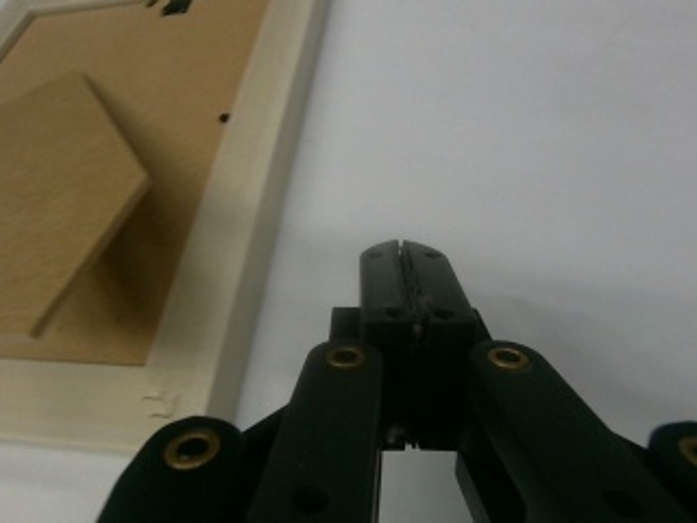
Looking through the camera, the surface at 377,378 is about 69 millimetres away.
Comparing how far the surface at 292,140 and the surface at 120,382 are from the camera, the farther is the surface at 292,140.
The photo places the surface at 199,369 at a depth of 149 millimetres.
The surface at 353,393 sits 66 millimetres from the camera.
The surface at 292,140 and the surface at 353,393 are 154 millimetres apart.
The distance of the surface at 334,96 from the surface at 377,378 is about 169 millimetres.
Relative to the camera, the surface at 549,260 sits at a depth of 149 millimetres.
